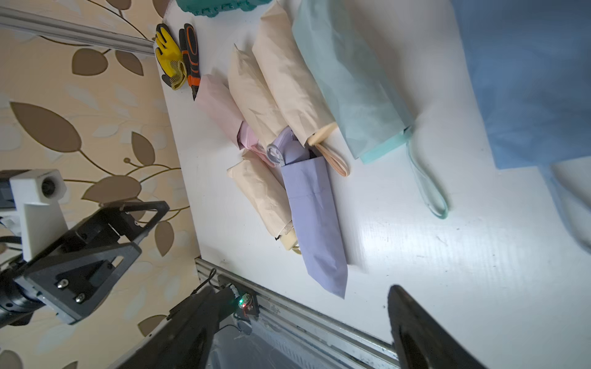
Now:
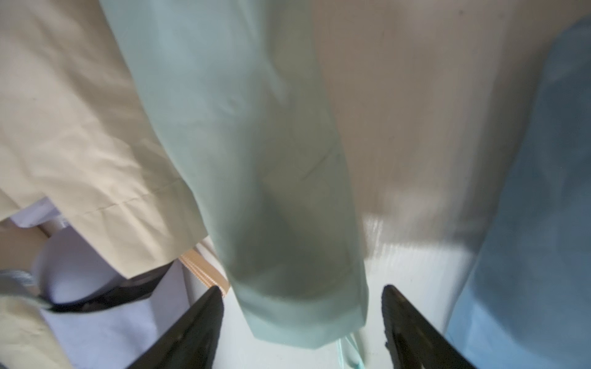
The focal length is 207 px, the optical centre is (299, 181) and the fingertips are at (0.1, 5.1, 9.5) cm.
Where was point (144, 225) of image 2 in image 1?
[311, 116]
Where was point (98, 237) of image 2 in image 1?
[298, 127]
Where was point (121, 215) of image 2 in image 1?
[304, 115]
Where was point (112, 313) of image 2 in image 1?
[303, 163]
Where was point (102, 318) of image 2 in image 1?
[300, 166]
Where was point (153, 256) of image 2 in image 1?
[314, 127]
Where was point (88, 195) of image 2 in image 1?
[295, 115]
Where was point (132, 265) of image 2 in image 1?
[308, 132]
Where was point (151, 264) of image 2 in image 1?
[313, 130]
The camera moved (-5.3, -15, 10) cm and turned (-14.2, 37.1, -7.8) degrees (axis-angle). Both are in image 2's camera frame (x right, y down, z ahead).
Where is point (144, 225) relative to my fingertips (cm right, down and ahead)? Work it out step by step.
Match in image 1: (311, 116)
Lens distortion: small, but non-square pixels can throw off triangulation
Estimated depth ≈ 8.7 cm
Right of the camera = (x − centre x) × depth ÷ focal length = (144 − 299) × 8.7 ÷ 207 = -6.5 cm
Down from the camera = (y − centre y) × depth ÷ focal length = (225 − 181) × 8.7 ÷ 207 = 1.8 cm
Offset = (right, down, depth) − fingertips = (-6.5, 1.8, 8.7) − (0.1, 5.1, 9.5) = (-6.6, -3.3, -0.8) cm
If I closed now, would that point be between the fingertips? no
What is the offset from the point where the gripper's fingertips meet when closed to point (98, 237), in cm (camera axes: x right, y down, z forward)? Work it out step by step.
Match in image 1: (298, 127)
Lens distortion: small, but non-square pixels can throw off triangulation
Estimated depth ≈ 8.4 cm
Right of the camera ≈ -8.2 cm
Down from the camera ≈ 2.1 cm
Offset = (right, down, depth) − fingertips = (-8.2, 2.1, 8.4) − (0.1, 5.1, 9.5) = (-8.3, -3.0, -1.1) cm
If I closed now, would that point be between the fingertips? no
